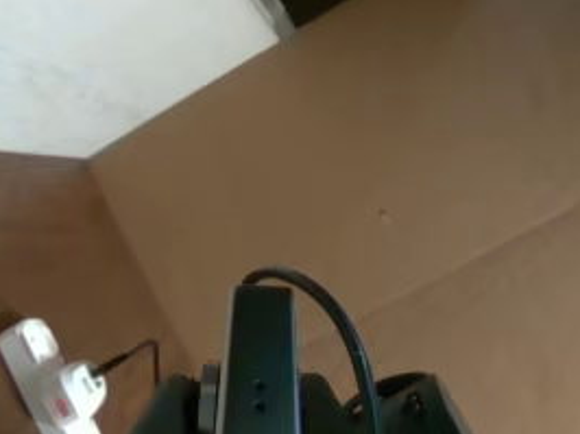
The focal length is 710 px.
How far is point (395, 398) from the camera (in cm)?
28.8
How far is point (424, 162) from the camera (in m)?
0.990
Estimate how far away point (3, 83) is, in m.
0.693
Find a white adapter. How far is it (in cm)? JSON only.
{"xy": [59, 384], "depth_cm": 63.5}
